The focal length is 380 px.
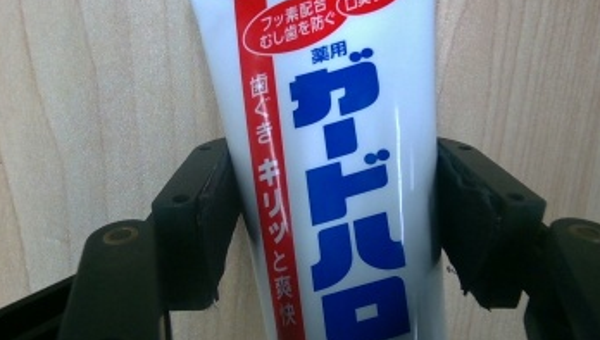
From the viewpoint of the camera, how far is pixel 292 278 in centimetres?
7.4

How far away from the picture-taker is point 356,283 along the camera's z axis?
73 mm

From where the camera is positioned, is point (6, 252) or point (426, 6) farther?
point (6, 252)

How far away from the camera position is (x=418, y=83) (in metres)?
0.078

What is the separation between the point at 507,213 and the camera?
6.5 centimetres

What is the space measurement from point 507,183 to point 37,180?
12.0 cm

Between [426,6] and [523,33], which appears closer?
[426,6]

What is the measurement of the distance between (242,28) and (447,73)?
5.9cm

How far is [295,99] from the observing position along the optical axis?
0.250 feet

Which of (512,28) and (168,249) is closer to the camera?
(168,249)

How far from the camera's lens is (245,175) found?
7.9cm

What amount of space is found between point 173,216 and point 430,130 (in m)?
0.055

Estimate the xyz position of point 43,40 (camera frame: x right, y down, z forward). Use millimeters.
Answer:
(-70, -36, 103)

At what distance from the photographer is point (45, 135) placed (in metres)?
0.106

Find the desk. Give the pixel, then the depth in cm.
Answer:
[45,94], 10.5 cm

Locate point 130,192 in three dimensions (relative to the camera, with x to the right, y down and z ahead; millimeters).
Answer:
(-48, 6, 107)

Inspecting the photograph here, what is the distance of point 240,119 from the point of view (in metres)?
0.079

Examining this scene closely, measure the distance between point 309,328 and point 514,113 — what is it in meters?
0.082
